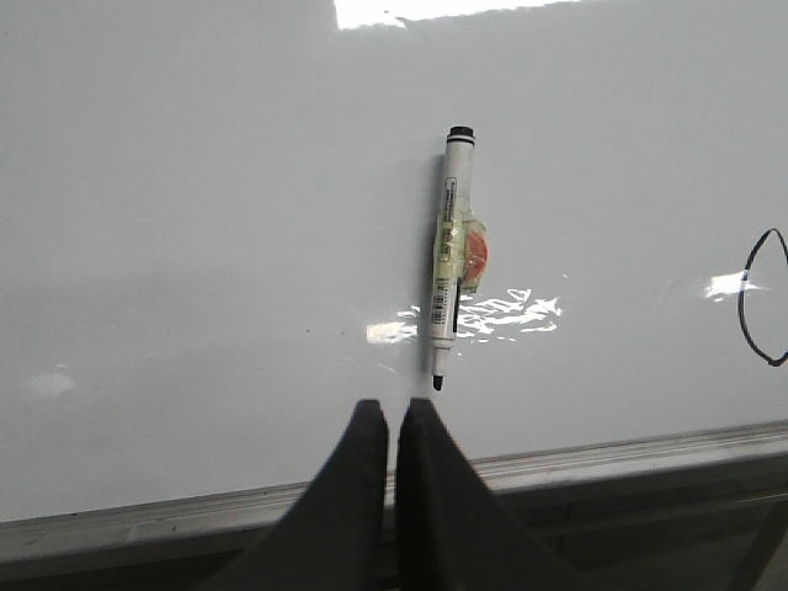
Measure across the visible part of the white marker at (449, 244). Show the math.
Actual size ≈ 13.6 cm
Edges: (434, 386), (463, 127)
Size in the image = sqrt((463 - 434)^2 + (386 - 127)^2) = 261 px
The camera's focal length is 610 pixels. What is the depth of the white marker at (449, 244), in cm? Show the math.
Depth = focal length * actual size / size in the image = 610 * 13.6 / 261 = 31.8 cm
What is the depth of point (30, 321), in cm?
30.8
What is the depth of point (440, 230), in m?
0.317
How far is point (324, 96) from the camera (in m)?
0.332
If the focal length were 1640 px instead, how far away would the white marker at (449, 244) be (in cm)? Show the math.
Depth = focal length * actual size / size in the image = 1640 * 13.6 / 261 = 85.5 cm
